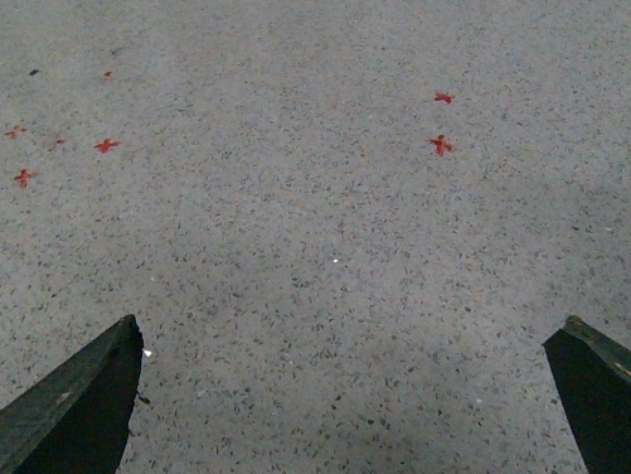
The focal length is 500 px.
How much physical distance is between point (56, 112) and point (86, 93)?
26 mm

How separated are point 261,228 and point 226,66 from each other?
16.2 centimetres

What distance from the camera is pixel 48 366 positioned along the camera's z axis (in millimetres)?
215

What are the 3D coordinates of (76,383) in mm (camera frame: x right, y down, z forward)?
(-37, 23, 76)

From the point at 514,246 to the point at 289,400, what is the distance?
0.424 feet

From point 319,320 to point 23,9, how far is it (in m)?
0.426

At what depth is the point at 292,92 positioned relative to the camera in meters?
0.335

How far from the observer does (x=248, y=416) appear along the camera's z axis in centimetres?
19.7

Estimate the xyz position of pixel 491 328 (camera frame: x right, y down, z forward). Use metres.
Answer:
(0.075, 0.039, 0.216)

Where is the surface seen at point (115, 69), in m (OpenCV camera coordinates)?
(-0.150, -0.125, 0.367)

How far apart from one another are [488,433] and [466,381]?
0.068 feet

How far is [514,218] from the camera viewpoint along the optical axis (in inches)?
10.03

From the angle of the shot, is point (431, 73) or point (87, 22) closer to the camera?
point (431, 73)

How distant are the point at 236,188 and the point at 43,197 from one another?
0.113m

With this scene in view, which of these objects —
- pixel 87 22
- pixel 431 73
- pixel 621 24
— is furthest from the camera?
pixel 87 22

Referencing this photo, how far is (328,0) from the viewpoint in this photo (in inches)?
16.45

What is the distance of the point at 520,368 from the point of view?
0.204 m

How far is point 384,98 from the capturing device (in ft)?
1.065

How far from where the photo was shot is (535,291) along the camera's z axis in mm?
227

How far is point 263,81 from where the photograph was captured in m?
0.345

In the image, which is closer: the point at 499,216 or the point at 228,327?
the point at 228,327

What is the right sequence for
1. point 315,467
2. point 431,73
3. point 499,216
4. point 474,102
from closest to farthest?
point 315,467
point 499,216
point 474,102
point 431,73

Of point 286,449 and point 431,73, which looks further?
point 431,73
